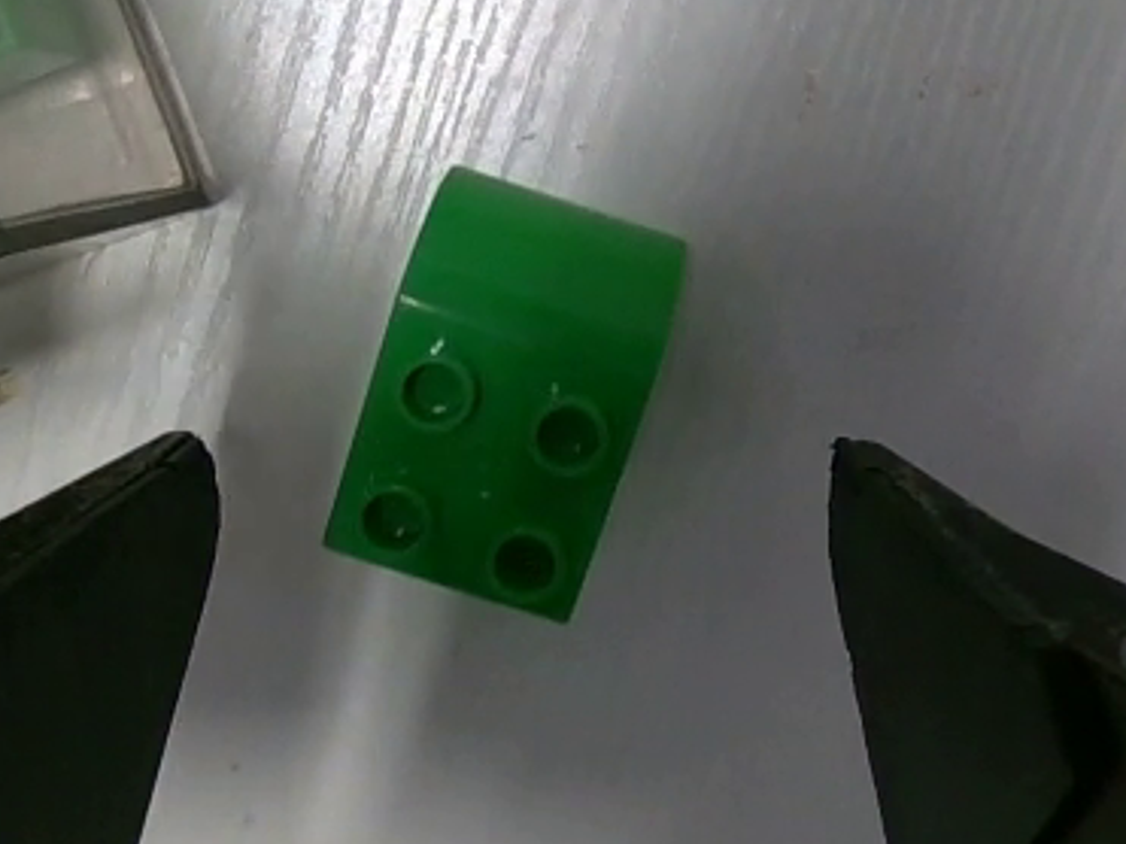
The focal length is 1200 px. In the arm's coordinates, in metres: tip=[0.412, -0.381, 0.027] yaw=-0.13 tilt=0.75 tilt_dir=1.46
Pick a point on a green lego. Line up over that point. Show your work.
Green lego: pixel (526, 344)
Where the gripper would land: (517, 467)
Offset right in the picture ≈ 0.002 m
Offset up in the picture ≈ 0.016 m
Picture right, in the arm's axes = (cos(yaw), sin(yaw)) = (cos(-0.13), sin(-0.13)) = (0.992, -0.130)
Picture up, in the arm's axes = (-sin(yaw), cos(yaw)) = (0.130, 0.992)
Move = offset right × picture right + offset up × picture up = 0.002 × (0.992, -0.130) + 0.016 × (0.130, 0.992) = (0.004, 0.016) m
Goal = tip + move = (0.412, -0.381) + (0.004, 0.016) = (0.416, -0.365) m
Distance to move = √(0.004² + 0.016²) = 0.016 m
Lined up before the move (within 0.02 m)? 0.016 < 0.02, so yes
